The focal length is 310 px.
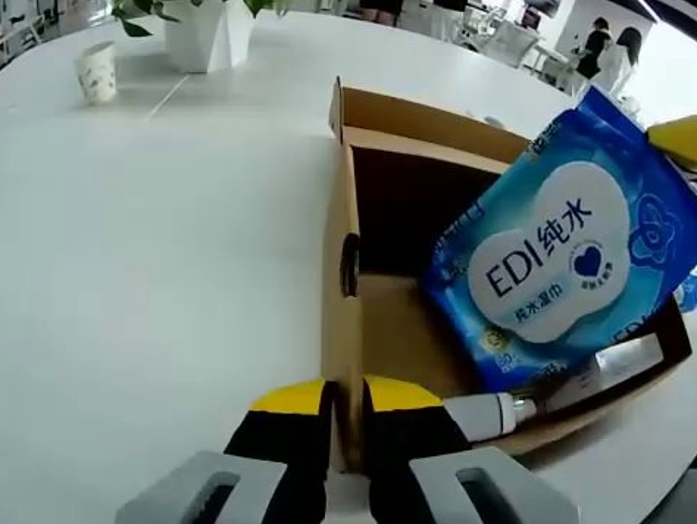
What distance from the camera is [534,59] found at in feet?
9.316

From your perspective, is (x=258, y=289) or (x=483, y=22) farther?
(x=483, y=22)

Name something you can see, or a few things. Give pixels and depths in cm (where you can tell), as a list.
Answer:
- open cardboard box (343, 318)
- paper cup (96, 71)
- white table (87, 259): 18.2 cm

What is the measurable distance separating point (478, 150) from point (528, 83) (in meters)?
0.728

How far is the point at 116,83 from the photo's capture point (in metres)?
0.340

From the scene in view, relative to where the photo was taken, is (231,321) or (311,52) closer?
(231,321)

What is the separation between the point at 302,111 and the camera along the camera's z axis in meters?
0.343

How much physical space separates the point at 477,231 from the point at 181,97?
39.3cm

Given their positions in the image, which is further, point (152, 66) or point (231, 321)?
point (152, 66)

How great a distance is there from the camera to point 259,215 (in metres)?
0.239

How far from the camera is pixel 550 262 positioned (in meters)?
0.129

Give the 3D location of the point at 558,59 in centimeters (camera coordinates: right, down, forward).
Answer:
(252.7, -234.6, 245.8)

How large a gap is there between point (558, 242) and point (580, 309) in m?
0.036

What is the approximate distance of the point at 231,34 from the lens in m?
0.342

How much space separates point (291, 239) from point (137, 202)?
5.77 inches

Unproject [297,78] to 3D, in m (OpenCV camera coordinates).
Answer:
(-0.076, -0.271, 0.400)

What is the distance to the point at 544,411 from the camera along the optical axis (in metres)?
0.166

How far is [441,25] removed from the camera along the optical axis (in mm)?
2047
